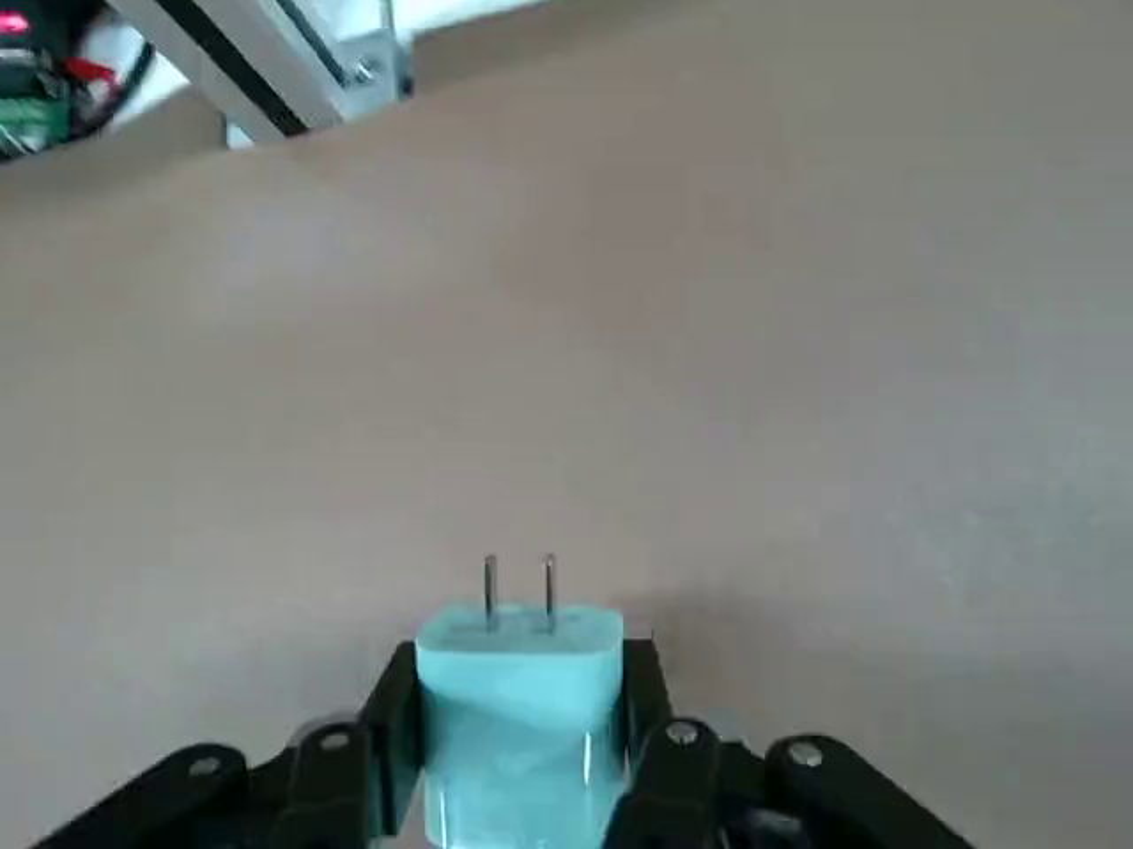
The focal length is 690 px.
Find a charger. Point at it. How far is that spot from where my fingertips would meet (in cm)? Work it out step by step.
Where the fingertips would meet: at (531, 667), depth ~ 15.6 cm
Charger: at (521, 680), depth ~ 12.4 cm
Ahead = object depth - fingertip depth = 12.4 - 15.6 = -3.2 cm
Right of the fingertips ~ 0.0 cm
Down from the fingertips ~ -0.9 cm
Distance = sqrt(ahead**2 + right**2 + down**2) = sqrt((-3.2)**2 + 0.0**2 + (-0.9)**2) = 3.3 cm
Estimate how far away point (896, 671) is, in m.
0.184
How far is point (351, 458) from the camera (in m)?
0.235
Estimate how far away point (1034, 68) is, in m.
0.216
